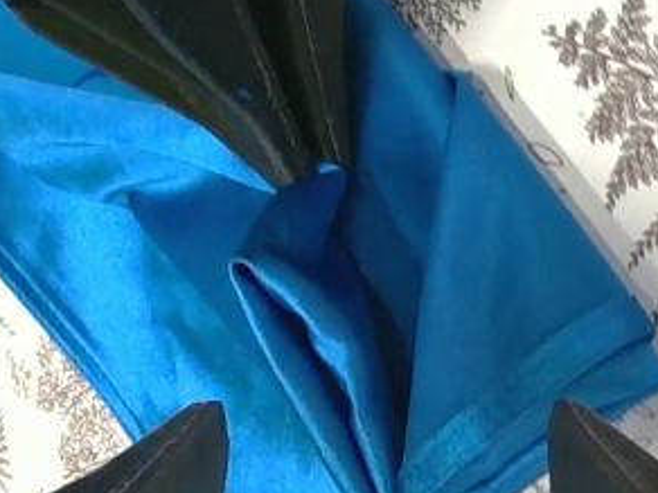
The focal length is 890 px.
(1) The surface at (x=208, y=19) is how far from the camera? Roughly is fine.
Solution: 16 centimeters
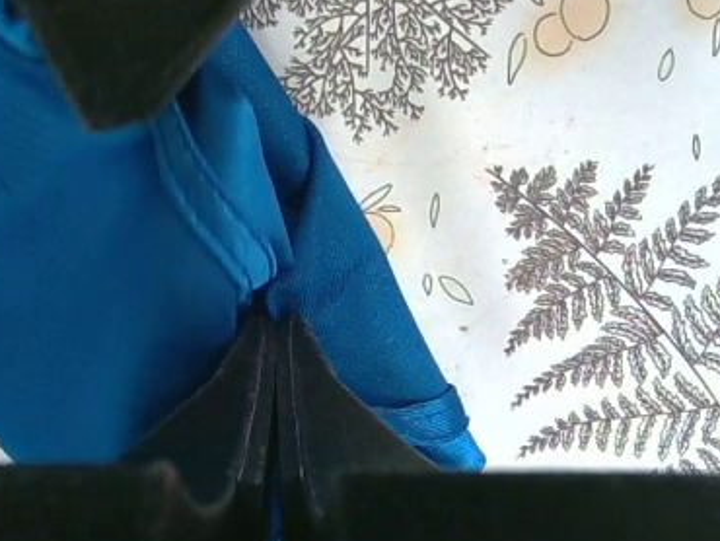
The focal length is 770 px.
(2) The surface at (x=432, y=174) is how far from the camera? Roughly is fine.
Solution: 15 centimeters
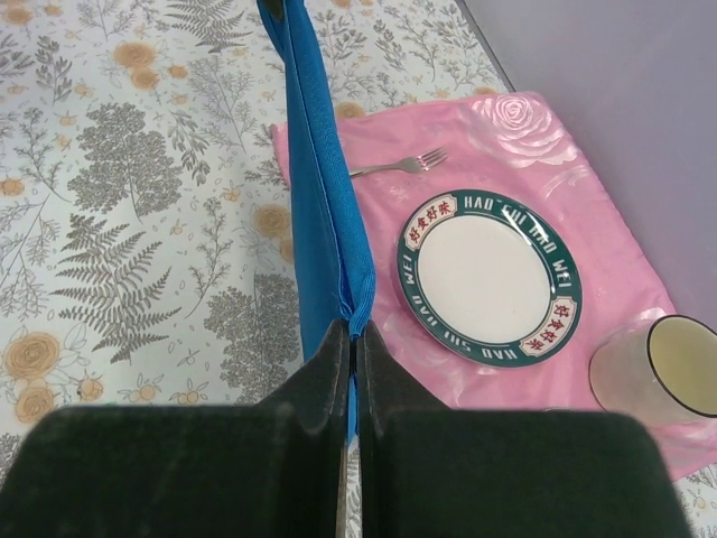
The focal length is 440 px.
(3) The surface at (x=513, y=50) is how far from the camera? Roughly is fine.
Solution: 63 centimeters
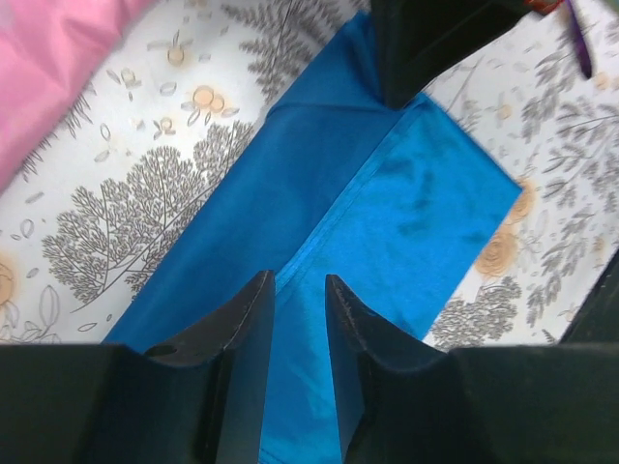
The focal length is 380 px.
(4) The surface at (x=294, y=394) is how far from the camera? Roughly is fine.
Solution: 23 centimeters
